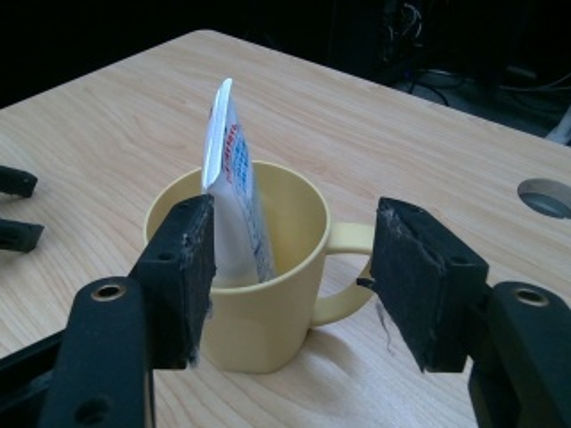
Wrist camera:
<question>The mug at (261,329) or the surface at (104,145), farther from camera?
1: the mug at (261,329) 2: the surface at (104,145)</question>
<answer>2</answer>
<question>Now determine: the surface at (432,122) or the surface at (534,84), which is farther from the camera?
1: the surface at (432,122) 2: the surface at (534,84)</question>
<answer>2</answer>
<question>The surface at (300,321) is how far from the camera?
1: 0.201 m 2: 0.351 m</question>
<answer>1</answer>
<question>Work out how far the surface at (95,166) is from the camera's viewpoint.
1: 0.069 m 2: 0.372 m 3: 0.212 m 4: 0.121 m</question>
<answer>2</answer>
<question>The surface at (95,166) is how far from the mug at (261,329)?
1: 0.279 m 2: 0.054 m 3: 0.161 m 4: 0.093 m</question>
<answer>1</answer>
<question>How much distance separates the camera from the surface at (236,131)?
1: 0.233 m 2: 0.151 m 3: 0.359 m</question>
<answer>2</answer>
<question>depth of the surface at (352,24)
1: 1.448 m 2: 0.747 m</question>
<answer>1</answer>
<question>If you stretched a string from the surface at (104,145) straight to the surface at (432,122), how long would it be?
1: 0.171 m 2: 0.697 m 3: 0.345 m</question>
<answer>3</answer>
